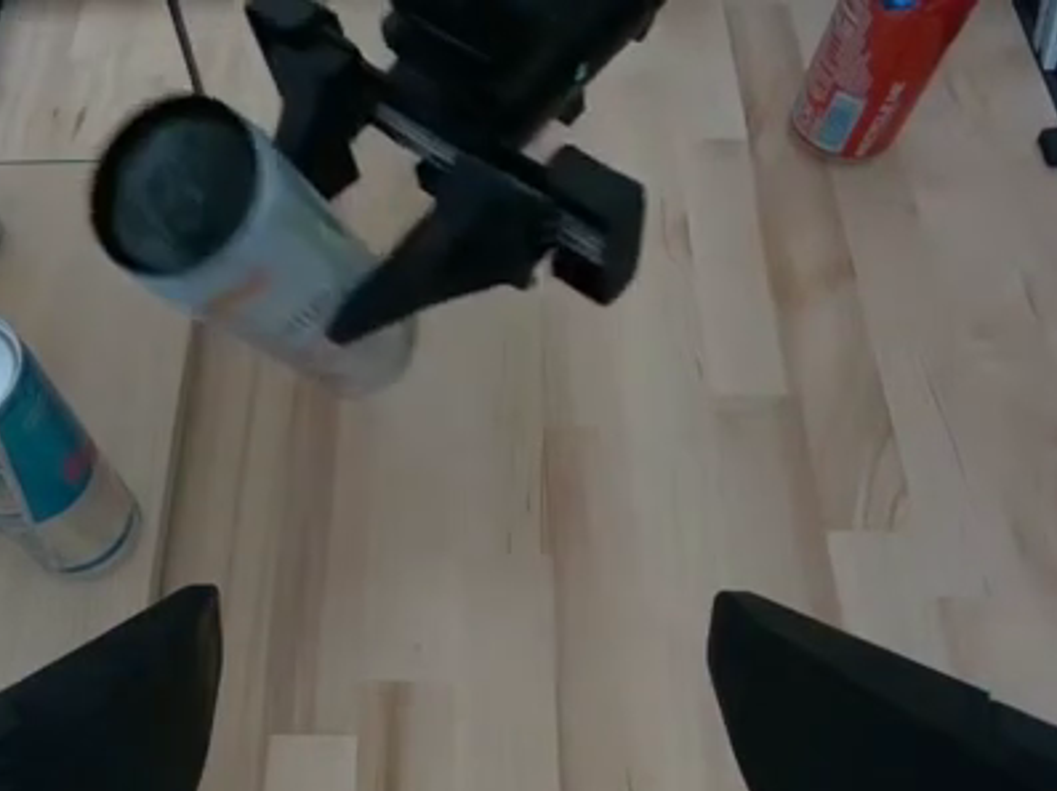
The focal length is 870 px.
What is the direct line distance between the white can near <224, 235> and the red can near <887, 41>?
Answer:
16.4 in
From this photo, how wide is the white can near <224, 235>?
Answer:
2.0 in
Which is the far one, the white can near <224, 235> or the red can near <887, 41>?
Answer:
the red can
